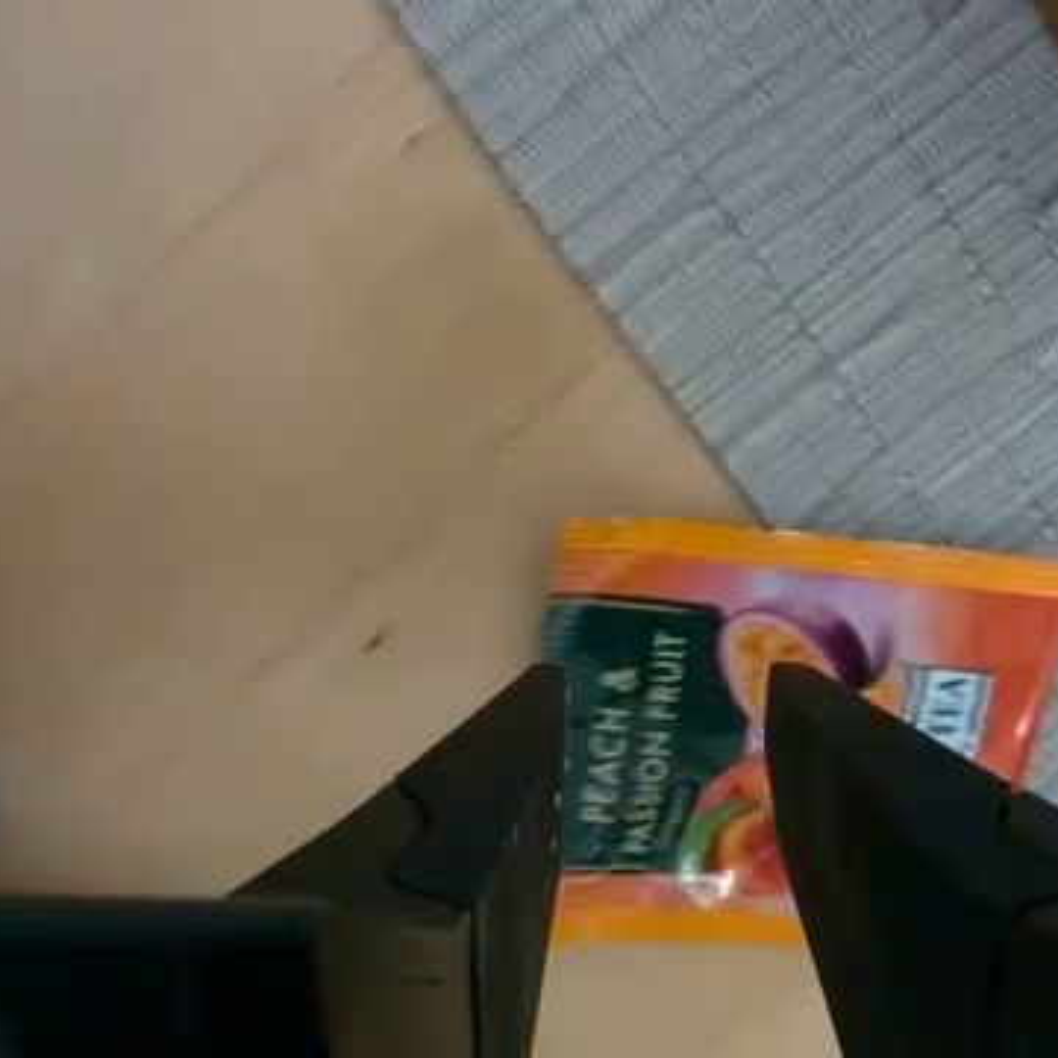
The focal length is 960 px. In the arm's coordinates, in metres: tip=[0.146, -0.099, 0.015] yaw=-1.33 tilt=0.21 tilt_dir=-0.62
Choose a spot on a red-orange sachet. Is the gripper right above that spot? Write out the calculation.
Red-orange sachet: pixel (736, 768)
Going straight down, the gripper lands at: (599, 648)
Gap right in the image ≈ 0.020 m
Gap up in the image ≈ -0.018 m
Image right, in the arm's axes = (cos(yaw), sin(yaw)) = (cos(-1.33), sin(-1.33)) = (0.238, -0.971)
Image up, in the arm's axes = (-sin(yaw), cos(yaw)) = (0.971, 0.238)
Move = gap right × image right + gap up × image up = 0.020 × (0.238, -0.971) + (-0.018) × (0.971, 0.238) = (-0.013, -0.024) m
New position = tip + move = (0.146, -0.099) + (-0.013, -0.024) = (0.133, -0.123) m
Distance to move = √((-0.013)² + (-0.024)²) = 0.027 m
Lined up (within 0.02 m)? 0.027 ≥ 0.02, so no
